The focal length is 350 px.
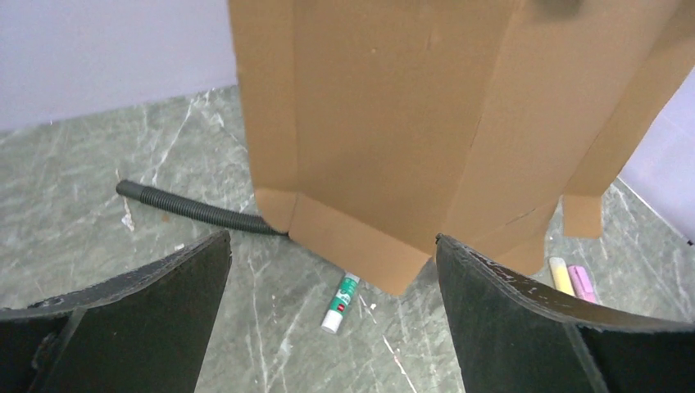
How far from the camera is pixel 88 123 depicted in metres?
0.527

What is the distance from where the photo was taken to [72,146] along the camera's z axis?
0.501 m

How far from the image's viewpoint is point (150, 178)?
498 millimetres

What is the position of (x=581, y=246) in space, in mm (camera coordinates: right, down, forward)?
(391, 80, 584)

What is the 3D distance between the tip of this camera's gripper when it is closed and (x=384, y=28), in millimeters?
198

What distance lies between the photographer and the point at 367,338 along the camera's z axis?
43.7cm

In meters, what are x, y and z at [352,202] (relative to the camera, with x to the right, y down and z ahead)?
(0.006, 0.004, 0.400)

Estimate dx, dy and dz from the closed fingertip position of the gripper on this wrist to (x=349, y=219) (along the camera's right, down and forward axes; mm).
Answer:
(9, 7, 265)

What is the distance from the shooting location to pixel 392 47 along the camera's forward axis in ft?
0.912

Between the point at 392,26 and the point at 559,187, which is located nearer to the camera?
the point at 392,26

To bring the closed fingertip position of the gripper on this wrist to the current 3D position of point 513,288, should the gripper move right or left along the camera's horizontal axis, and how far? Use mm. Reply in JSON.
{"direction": "right", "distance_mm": 48}

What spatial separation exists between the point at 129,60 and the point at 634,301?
84.9 cm

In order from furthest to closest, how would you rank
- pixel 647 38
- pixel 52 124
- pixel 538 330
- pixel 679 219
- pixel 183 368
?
pixel 679 219, pixel 52 124, pixel 647 38, pixel 183 368, pixel 538 330

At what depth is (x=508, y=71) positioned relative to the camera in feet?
0.855

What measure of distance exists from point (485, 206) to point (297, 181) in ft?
0.706

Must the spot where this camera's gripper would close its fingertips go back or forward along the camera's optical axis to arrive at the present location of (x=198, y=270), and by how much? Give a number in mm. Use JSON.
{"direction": "back", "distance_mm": 31}

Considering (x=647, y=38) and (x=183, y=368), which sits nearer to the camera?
(x=183, y=368)

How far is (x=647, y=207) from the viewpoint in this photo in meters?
0.670

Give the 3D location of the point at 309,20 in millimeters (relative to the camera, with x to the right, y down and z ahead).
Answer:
(-32, -156, 306)

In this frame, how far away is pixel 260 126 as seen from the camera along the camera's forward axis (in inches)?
15.09

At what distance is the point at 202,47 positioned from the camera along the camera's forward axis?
0.554m

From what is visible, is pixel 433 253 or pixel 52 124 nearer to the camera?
pixel 433 253

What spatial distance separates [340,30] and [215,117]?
355 mm

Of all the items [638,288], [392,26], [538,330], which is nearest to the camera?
[538,330]

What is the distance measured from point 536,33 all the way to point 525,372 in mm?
251

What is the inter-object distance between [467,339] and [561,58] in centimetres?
26.8

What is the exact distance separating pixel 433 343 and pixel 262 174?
30.1 cm
